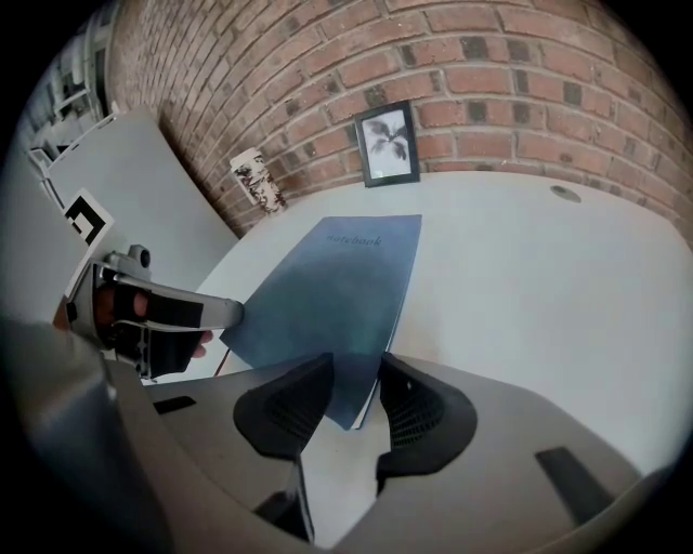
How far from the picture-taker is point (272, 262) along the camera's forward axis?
252 millimetres

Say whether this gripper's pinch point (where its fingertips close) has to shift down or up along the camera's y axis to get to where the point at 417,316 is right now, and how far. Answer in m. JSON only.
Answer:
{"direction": "up", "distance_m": 0.022}

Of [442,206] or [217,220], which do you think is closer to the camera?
[442,206]

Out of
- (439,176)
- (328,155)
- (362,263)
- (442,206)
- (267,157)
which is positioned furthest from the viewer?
(267,157)

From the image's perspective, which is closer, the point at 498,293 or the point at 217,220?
the point at 498,293

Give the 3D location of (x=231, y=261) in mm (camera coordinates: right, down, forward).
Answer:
(-298, -35, 341)

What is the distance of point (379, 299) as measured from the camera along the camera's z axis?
13.4 cm

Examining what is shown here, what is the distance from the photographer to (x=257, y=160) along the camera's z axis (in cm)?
31.6

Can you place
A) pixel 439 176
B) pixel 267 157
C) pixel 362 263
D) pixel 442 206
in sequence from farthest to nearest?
pixel 267 157 → pixel 439 176 → pixel 442 206 → pixel 362 263

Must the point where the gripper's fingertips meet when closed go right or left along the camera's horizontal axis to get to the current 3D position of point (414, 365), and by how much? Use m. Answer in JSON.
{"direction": "right", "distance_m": 0.038}

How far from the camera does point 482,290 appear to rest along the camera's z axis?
0.365 feet

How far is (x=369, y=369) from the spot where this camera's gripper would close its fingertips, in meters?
0.022

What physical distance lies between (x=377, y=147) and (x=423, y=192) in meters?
0.129

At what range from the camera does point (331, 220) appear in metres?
0.227

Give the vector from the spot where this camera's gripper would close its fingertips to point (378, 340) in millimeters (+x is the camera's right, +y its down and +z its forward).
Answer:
(25, -3, 15)

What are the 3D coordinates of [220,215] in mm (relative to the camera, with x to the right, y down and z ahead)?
(-755, -338, 740)

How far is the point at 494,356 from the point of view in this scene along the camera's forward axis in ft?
0.263

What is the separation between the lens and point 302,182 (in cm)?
42.3

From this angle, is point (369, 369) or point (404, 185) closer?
point (369, 369)

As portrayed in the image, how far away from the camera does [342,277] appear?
14.2cm

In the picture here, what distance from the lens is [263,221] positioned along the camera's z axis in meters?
0.445

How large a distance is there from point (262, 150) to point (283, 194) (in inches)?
5.88

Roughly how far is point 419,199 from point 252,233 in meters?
0.423

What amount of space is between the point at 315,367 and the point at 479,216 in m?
0.224

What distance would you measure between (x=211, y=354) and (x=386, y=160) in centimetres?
42.1

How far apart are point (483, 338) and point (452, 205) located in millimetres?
178

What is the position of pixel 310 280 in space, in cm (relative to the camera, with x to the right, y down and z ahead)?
(-4.3, 0.5, 15.5)
